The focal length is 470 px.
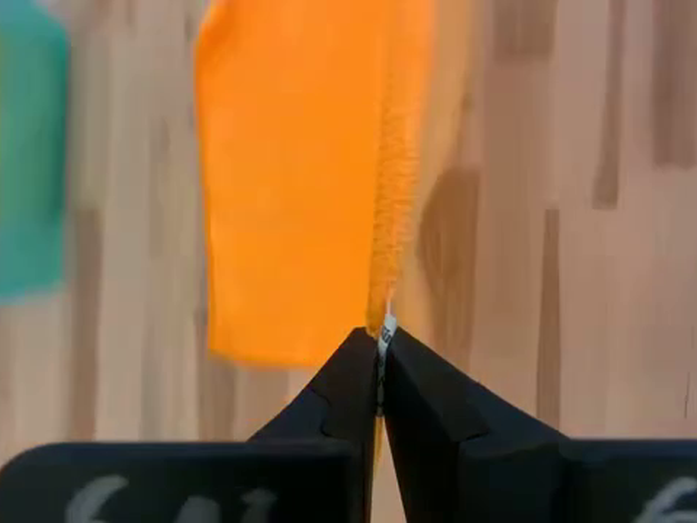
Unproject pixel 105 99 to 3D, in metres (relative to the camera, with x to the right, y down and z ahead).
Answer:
(-0.214, -0.142, 0.404)

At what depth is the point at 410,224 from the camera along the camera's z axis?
34.8 cm

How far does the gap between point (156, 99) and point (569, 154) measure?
1.080 feet

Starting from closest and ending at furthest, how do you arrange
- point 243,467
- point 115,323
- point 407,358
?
point 243,467
point 407,358
point 115,323

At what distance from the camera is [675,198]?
31.5 centimetres

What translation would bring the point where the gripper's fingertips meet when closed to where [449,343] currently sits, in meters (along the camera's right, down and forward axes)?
(0.066, 0.039, 0.231)

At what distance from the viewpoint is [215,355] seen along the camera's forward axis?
0.375 m

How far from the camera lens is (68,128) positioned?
410mm

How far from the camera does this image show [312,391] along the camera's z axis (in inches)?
2.85

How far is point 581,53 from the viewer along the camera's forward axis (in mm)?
328

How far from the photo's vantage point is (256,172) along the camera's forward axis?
35.8 centimetres

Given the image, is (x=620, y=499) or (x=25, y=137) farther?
(x=25, y=137)

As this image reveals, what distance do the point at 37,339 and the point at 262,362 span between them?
0.717 ft

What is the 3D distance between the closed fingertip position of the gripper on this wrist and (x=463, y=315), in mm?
243

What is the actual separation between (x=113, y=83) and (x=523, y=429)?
1.470 feet

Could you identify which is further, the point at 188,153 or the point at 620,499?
the point at 188,153

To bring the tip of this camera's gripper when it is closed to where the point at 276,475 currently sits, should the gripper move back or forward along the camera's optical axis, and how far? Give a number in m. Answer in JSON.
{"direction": "back", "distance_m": 0.075}

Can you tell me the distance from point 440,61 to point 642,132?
0.145 m

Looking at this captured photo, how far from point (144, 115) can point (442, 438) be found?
410mm

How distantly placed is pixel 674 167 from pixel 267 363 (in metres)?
0.315

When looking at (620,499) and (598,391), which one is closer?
(620,499)

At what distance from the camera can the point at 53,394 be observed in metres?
0.404

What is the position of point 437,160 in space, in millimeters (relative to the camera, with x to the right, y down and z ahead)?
(65, -73, 346)

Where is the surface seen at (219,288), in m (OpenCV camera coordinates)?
(-0.101, 0.021, 0.365)

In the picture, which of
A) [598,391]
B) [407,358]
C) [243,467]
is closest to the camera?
[243,467]

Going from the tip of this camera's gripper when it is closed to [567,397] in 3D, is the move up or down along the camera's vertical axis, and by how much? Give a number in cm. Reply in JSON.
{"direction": "down", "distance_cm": 7.3}

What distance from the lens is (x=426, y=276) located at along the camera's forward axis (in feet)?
1.131
